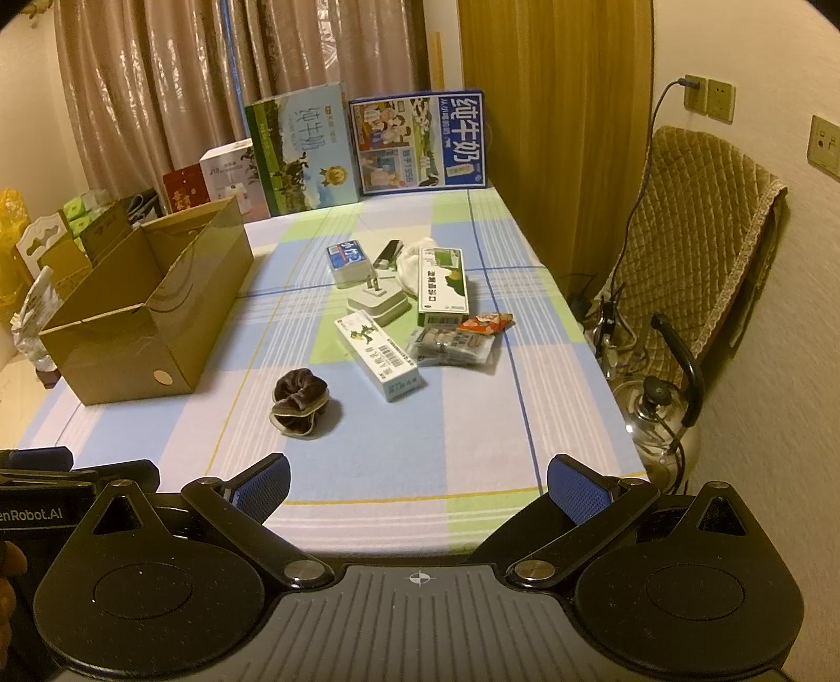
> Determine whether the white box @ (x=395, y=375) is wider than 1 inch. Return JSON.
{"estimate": true}
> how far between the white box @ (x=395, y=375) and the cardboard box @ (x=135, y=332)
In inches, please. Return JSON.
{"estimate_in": 11.4}
